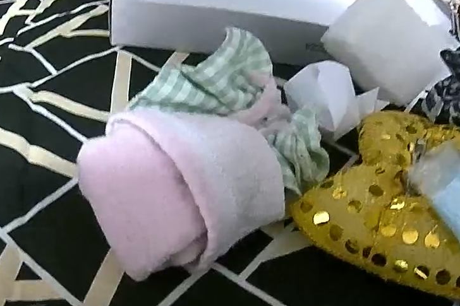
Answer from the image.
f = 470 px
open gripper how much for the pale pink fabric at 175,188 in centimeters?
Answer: 7 cm
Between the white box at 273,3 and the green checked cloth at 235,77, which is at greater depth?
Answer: The white box
